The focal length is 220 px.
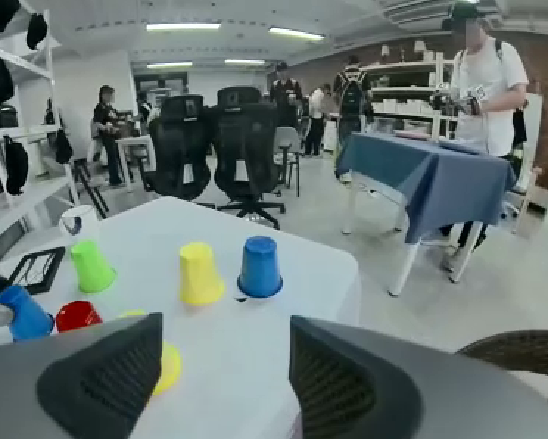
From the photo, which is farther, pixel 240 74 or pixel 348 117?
pixel 240 74

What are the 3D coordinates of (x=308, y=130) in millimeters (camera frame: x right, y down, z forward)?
(762, -1840, 4492)

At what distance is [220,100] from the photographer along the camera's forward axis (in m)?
1.262

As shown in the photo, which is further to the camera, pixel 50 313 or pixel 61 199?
pixel 61 199

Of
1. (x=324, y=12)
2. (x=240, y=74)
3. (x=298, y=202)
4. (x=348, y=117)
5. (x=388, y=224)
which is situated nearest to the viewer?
(x=388, y=224)

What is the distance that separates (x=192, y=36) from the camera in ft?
12.515

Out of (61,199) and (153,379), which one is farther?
(61,199)

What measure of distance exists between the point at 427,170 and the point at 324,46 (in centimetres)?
572.1

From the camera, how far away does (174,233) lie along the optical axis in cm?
48.5

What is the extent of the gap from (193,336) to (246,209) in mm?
1628

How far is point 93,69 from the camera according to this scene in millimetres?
3252

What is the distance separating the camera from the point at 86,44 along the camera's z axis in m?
2.710

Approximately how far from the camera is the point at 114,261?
374 millimetres

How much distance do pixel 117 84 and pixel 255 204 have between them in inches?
188.68

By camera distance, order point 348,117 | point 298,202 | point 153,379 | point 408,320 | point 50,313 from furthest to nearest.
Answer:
point 348,117 → point 298,202 → point 408,320 → point 50,313 → point 153,379

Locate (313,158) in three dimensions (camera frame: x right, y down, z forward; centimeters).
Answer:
(85.0, -128.4, 467.5)

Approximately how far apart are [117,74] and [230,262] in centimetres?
576.3

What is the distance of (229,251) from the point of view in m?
0.437

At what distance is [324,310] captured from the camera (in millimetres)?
310

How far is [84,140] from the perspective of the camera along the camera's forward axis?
369.2cm

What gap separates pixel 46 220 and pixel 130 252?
209.1 centimetres

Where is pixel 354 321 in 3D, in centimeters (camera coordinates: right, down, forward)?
(14.7, 18.0, 38.1)

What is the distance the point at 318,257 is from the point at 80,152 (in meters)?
5.762
